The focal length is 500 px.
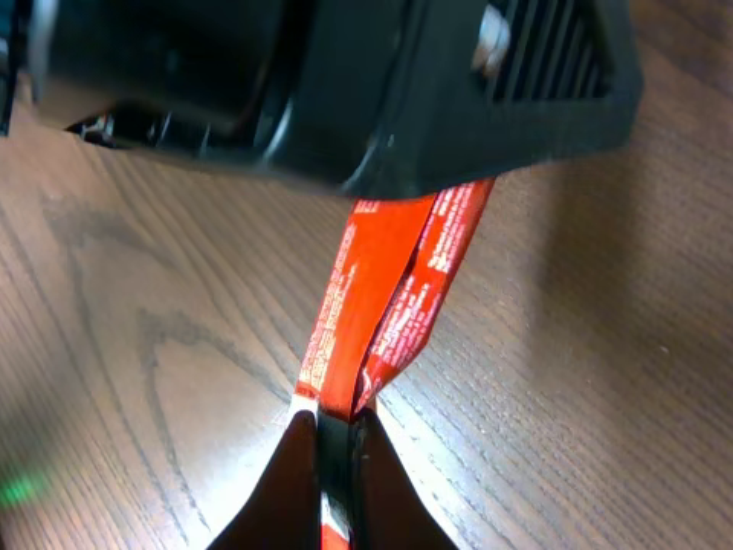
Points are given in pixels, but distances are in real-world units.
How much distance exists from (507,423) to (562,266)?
0.06 metres

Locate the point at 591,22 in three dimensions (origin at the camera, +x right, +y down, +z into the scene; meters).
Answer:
(0.036, -0.041, 0.083)

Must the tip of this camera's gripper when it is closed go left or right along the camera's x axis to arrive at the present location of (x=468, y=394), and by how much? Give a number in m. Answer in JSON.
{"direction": "right", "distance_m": 0.046}

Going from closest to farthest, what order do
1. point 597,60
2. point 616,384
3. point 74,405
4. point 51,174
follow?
point 597,60, point 616,384, point 74,405, point 51,174

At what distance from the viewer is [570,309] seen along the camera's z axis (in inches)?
7.45

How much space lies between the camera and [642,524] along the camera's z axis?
0.564 ft

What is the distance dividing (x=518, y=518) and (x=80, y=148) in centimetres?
30.3

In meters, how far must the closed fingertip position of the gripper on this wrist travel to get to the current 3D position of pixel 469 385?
0.11

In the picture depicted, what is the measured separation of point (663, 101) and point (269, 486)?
0.649 feet

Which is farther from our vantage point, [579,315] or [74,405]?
[74,405]

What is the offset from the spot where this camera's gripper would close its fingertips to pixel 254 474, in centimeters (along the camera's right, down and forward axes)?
(-4.4, 5.6, 12.6)

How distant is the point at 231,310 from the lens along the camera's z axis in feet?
0.78

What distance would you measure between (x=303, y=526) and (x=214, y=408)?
0.19 metres

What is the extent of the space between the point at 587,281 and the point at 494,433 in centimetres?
6.6

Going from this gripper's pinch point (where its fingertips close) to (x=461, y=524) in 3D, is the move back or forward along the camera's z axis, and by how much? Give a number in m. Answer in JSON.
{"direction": "forward", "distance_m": 0.095}

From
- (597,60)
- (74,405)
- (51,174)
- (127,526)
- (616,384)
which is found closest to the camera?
(597,60)

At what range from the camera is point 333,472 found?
0.09m

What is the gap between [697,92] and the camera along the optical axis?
187 millimetres

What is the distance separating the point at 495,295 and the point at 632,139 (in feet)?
0.25

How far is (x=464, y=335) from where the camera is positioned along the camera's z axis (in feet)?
0.66

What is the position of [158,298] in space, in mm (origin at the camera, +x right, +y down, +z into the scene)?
(-110, 12, 253)

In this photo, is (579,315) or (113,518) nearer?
(579,315)

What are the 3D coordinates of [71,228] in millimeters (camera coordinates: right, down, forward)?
(-176, -28, 282)

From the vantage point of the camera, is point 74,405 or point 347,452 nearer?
point 347,452

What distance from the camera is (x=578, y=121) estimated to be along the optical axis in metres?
0.09

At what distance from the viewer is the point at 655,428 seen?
175 millimetres

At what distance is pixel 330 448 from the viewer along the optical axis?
9.1 centimetres
